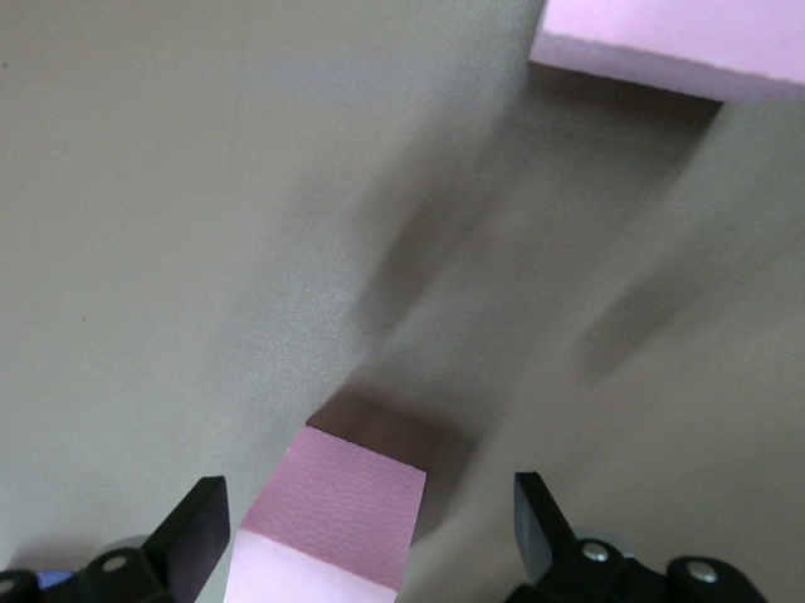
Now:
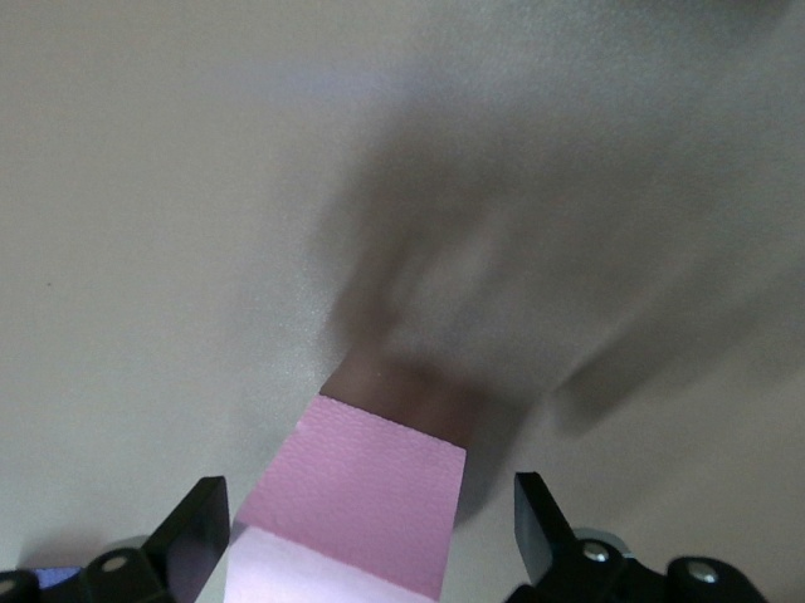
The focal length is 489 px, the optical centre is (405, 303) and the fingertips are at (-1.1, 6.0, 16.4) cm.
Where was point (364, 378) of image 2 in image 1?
[342, 414]
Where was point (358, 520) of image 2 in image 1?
[340, 531]
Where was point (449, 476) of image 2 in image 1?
[411, 494]
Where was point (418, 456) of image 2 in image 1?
[386, 477]
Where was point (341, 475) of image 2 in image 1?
[324, 492]
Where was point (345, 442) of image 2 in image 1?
[327, 466]
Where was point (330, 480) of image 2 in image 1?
[314, 496]
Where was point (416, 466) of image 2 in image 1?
[385, 486]
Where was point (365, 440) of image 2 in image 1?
[343, 464]
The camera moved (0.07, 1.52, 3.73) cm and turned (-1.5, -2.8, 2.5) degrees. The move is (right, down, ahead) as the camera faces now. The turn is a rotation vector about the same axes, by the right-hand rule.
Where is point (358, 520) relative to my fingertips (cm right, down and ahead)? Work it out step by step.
Same point in image 1: (340, 531)
Lens distortion: small, but the parallax is too slight for a reliable depth
Estimated depth ≈ 13.7 cm
Right of the camera = (x − centre x) × depth ÷ focal length = (358 − 405) × 13.7 ÷ 489 = -1.3 cm
Down from the camera = (y − centre y) × depth ÷ focal length = (520 − 303) × 13.7 ÷ 489 = 6.1 cm
Offset = (right, down, depth) − fingertips = (-1.3, 6.1, 13.7) − (-1.1, 6.0, 16.4) = (-0.2, 0.1, -2.7) cm
Would closing now pinch that exact spot? maybe
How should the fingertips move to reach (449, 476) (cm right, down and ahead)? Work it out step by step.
Same point in image 1: (411, 494)
Lens distortion: small
Corrected for the turn = (411, 494) rotated by (1.5, 2.8, -2.5) degrees = (443, 479)
Shift in x = 443 − 449 = -6 px, too small to triangulate
Estimated depth ≈ 16.2 cm
Right of the camera = (x − centre x) × depth ÷ focal length = (449 − 405) × 16.2 ÷ 489 = 1.5 cm
Down from the camera = (y − centre y) × depth ÷ focal length = (476 − 303) × 16.2 ÷ 489 = 5.7 cm
Offset = (right, down, depth) − fingertips = (1.5, 5.7, 16.2) − (-1.1, 6.0, 16.4) = (2.6, -0.3, -0.2) cm
Would closing now pinch that exact spot? maybe
